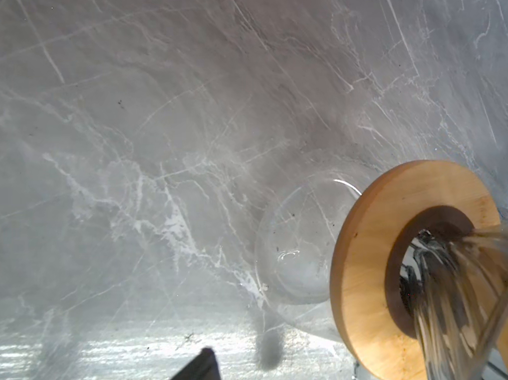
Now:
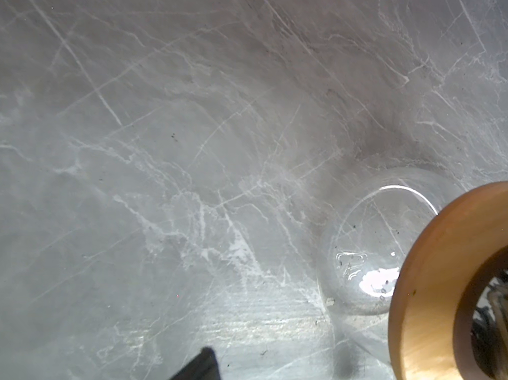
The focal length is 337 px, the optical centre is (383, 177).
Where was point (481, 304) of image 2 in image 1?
[406, 261]
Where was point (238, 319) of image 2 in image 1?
[165, 297]
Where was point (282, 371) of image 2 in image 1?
hidden
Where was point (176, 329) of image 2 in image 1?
[94, 304]
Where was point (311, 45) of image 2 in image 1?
[268, 42]
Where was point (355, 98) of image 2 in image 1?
[304, 96]
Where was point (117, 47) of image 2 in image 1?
[72, 8]
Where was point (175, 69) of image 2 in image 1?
[131, 39]
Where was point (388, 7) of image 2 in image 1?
[339, 23]
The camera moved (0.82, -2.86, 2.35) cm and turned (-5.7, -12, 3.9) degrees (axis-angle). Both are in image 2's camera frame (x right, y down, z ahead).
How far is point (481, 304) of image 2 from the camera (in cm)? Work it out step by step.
Match in image 1: (406, 261)
Lens distortion: small, but non-square pixels can throw off triangulation
Estimated depth ≈ 12.9 cm
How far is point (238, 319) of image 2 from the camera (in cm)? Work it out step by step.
Match in image 1: (165, 297)
Lens distortion: small, but non-square pixels can throw off triangulation
Estimated depth ≈ 21.1 cm
